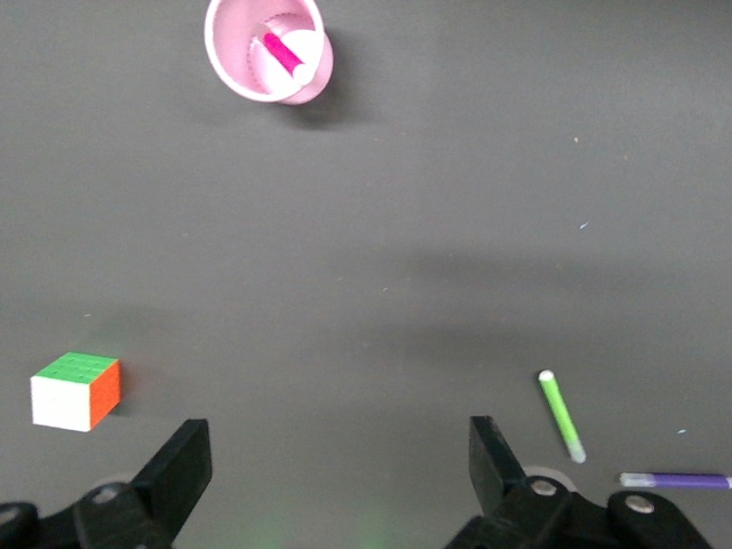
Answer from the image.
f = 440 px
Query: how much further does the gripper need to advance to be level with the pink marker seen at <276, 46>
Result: About 224 millimeters
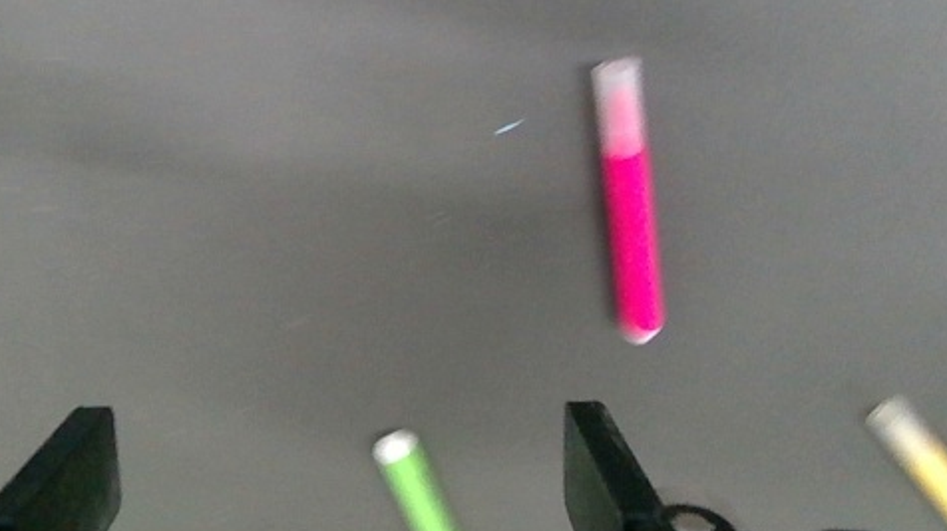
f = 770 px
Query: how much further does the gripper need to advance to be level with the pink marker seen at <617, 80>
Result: About 134 millimeters
